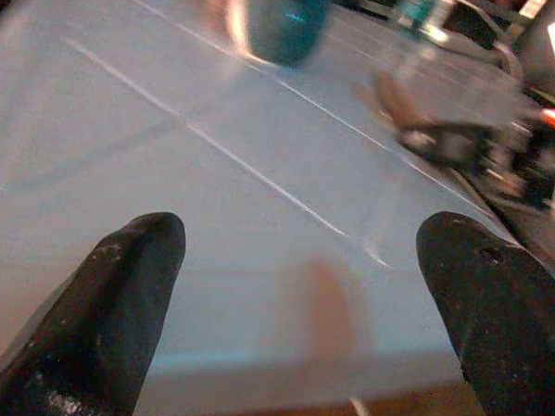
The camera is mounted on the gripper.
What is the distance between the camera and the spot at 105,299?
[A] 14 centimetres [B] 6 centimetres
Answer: B
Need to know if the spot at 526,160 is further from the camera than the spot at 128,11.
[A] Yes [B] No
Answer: B
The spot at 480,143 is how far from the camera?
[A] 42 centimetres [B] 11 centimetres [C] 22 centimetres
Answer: C
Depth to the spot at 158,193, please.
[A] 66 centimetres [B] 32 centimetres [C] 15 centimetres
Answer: C
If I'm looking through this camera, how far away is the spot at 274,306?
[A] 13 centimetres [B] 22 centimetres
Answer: A
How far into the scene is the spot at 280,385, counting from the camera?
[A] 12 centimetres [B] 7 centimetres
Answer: A
